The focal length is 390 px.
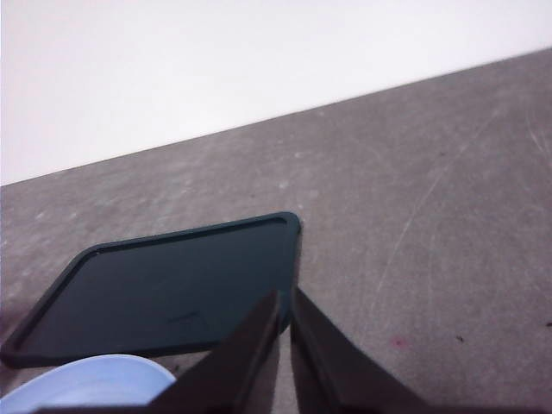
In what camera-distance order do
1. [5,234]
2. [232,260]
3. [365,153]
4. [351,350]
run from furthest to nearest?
[5,234] → [365,153] → [232,260] → [351,350]

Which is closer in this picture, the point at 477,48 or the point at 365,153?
the point at 365,153

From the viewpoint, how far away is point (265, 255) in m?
0.36

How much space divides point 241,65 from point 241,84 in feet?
0.11

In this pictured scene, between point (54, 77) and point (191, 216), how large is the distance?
44.0 cm

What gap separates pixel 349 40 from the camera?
64.7 centimetres

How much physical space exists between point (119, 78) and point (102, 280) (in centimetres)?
43.5

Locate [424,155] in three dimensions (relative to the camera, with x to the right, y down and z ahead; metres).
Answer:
(0.162, -0.058, 0.450)

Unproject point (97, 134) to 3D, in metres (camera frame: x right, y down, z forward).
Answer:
(-0.357, -0.136, 0.751)

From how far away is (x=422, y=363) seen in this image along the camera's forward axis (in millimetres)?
236

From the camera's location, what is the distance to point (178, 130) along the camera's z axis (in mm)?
741

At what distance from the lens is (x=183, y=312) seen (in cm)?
32.4

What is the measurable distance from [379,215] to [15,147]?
0.75 meters

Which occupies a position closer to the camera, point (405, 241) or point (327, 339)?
point (327, 339)

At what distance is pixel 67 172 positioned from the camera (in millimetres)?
778

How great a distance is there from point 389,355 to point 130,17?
2.114ft

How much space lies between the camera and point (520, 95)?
1.704 ft

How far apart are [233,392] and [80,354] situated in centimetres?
30.5

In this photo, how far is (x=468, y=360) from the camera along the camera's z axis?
231mm

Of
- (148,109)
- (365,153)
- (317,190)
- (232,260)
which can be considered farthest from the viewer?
(148,109)

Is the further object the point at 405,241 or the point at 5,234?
the point at 5,234

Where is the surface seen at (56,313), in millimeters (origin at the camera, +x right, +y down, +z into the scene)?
(-215, 102, 371)

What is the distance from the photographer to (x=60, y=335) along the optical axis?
343mm
